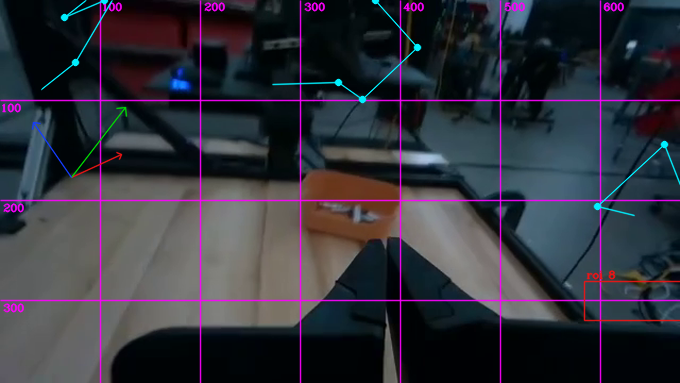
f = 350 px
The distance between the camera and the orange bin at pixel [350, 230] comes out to 0.518 meters.
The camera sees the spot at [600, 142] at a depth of 4.252 meters.
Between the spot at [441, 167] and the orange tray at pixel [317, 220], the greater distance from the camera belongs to the spot at [441, 167].
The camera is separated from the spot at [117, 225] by 0.482 meters.
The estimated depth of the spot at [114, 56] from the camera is 2.180 meters.
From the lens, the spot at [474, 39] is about 4.107 meters away.
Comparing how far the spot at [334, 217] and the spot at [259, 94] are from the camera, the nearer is the spot at [334, 217].
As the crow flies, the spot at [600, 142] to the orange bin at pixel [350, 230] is 4.957 meters.
